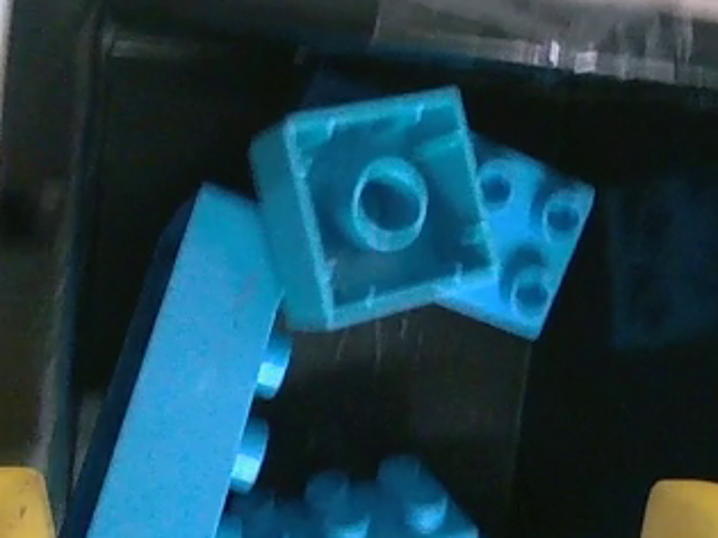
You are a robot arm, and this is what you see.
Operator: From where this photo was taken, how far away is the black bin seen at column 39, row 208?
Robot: Estimated at 10.1 cm.
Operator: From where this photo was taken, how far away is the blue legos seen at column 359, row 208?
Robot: Estimated at 14.2 cm.
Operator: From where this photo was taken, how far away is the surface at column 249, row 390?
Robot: Estimated at 15.0 cm.
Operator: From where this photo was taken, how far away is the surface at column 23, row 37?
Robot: Estimated at 9.7 cm.
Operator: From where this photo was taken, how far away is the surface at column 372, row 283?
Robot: Estimated at 14.3 cm.
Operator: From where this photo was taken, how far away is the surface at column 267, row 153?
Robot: Estimated at 14.2 cm.
